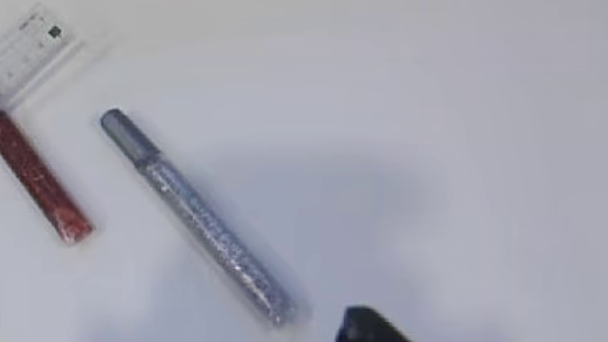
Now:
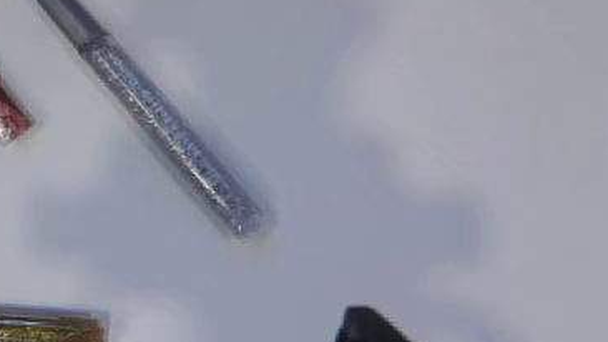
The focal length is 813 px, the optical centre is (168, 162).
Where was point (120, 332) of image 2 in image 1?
out of view
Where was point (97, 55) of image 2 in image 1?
[151, 169]
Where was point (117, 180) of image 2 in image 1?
[167, 277]
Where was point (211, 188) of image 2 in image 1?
[252, 283]
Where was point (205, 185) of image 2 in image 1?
[246, 280]
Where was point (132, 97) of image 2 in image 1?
[181, 204]
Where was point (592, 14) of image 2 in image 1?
[587, 132]
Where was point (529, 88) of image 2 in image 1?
[535, 197]
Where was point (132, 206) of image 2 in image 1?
[180, 301]
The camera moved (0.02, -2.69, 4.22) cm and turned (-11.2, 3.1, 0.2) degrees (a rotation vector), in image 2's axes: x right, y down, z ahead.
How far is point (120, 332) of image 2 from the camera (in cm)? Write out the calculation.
In image 1: out of view, so can't triangulate
Estimated depth ≈ 30.7 cm
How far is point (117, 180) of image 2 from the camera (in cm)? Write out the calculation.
In image 1: (167, 277)
Lens distortion: small
Corrected for the turn = (167, 277) rotated by (11.2, -3.1, -0.2) degrees = (123, 117)
Parallax in y = 117 − 180 = -63 px
Pixels from centre = 117 − 162 = -45 px
Depth = (focal length × move down − pixels from centre × move ahead) / parallax = (813 × (-2.69) − (-45) × 4.22) / (-63) = (-2186.97 − (-189.9)) / (-63) = -1997.07 / (-63) = 31.7 cm
